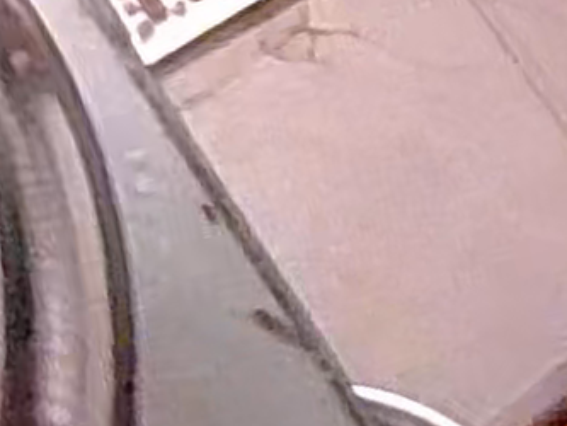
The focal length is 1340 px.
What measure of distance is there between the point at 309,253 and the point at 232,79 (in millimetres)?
202

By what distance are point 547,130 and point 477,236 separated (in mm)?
134

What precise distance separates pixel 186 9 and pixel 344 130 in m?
0.22

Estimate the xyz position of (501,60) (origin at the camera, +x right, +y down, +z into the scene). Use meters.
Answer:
(0.227, -0.159, 1.378)

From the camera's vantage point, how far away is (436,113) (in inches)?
53.92

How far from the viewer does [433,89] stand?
4.517 feet

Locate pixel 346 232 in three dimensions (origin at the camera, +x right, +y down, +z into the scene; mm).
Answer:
(63, 20, 1341)

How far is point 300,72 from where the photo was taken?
4.552ft

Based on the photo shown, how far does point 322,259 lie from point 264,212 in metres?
0.08

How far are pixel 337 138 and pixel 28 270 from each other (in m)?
0.96

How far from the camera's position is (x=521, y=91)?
136.9 cm

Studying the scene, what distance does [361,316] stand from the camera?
4.292 ft

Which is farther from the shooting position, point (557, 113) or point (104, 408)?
point (557, 113)

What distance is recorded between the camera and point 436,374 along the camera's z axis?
1.28 meters

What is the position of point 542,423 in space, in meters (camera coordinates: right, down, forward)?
(0.094, 0.076, 0.482)

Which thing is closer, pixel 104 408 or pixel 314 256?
pixel 104 408

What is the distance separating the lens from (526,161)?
1350mm

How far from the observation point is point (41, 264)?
424mm

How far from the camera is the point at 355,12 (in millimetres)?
1402

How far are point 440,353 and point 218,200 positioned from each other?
744 millimetres

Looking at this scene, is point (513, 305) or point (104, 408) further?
point (513, 305)
